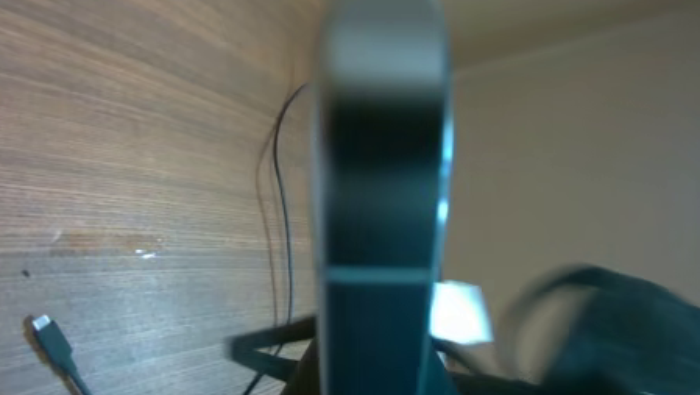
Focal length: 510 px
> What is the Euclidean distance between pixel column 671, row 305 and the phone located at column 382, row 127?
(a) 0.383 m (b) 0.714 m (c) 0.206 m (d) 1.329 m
c
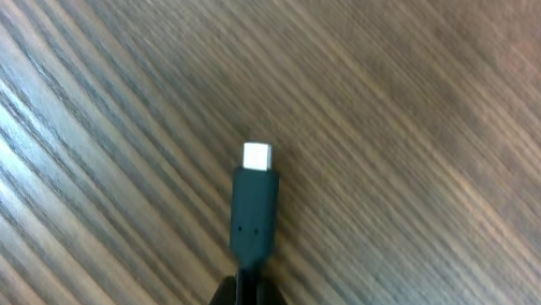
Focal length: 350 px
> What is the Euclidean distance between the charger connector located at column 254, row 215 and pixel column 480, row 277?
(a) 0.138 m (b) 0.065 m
b
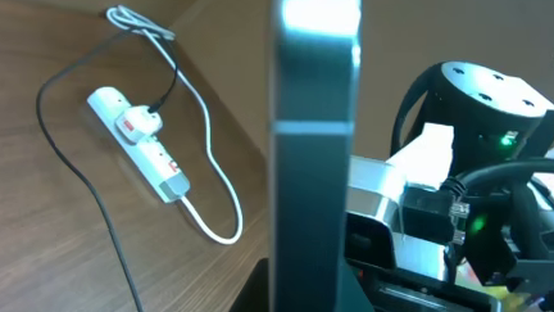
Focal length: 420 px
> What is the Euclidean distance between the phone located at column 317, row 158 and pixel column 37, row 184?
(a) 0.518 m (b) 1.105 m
a
